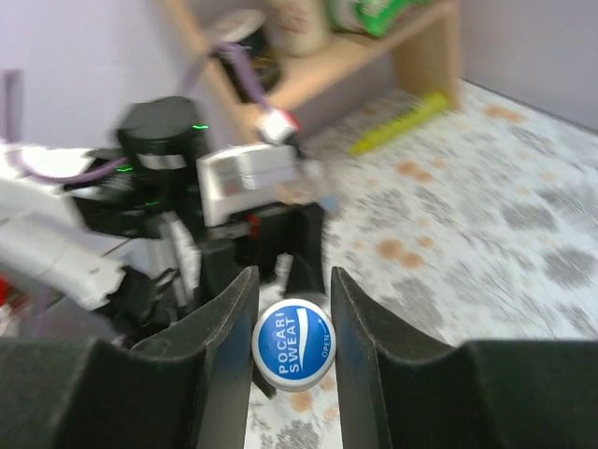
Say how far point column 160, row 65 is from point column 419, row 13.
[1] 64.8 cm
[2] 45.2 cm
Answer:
[2]
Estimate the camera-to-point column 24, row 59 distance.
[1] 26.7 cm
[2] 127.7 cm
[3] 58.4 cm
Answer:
[3]
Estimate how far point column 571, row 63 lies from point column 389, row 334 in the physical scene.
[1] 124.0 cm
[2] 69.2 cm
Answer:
[2]
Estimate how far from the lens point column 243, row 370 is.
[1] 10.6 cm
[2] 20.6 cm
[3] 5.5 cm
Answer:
[1]
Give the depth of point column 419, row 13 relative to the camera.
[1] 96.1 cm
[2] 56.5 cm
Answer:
[2]
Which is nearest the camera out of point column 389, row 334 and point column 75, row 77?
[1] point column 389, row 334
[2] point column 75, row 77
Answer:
[1]
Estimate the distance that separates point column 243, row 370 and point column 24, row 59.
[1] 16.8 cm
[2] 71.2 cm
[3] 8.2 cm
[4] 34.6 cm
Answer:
[2]
